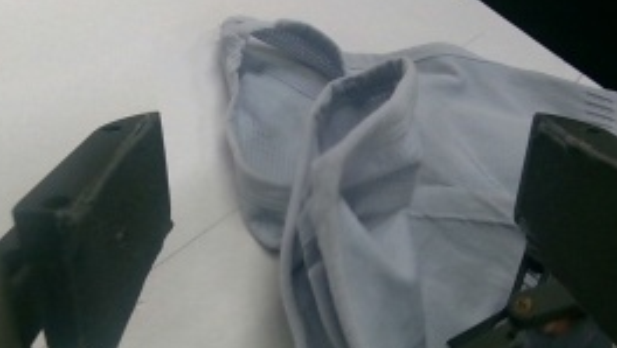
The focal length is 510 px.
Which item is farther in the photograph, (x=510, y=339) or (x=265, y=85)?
(x=265, y=85)

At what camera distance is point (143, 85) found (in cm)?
27.2

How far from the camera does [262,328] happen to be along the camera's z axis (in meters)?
0.21

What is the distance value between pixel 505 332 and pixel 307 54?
0.665ft

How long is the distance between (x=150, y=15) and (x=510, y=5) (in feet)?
3.03

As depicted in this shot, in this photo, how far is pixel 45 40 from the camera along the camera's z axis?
0.27m

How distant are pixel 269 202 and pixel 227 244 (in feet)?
0.09

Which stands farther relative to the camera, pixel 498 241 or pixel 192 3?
pixel 192 3

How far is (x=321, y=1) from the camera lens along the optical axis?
398 millimetres

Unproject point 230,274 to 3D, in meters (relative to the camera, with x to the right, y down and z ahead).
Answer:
(-0.034, 0.044, 0.218)

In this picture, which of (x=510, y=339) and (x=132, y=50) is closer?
(x=510, y=339)

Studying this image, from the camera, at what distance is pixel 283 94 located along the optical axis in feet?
1.00

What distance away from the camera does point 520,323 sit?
0.561 ft

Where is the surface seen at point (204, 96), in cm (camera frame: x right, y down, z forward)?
(-5.7, -4.2, 28.3)

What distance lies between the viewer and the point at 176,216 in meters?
0.23

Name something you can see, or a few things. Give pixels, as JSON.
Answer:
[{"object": "garment", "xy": [365, 148]}]

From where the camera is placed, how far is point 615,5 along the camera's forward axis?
2.996 feet

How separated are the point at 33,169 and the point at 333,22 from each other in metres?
0.24
